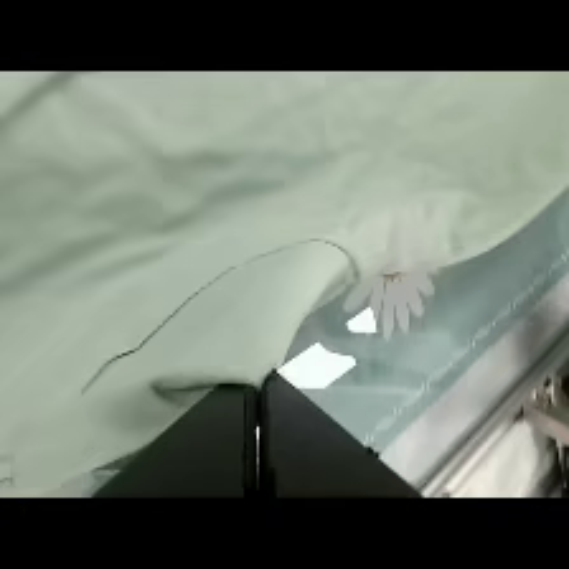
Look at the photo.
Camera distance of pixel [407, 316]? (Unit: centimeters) 46.1
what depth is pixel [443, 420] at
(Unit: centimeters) 50.1
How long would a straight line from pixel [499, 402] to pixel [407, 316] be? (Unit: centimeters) 16.3
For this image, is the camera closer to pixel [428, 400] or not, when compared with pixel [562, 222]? yes
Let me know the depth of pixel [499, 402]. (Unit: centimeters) 55.4
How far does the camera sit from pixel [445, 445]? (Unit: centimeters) 50.6
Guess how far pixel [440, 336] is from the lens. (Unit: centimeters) 49.0
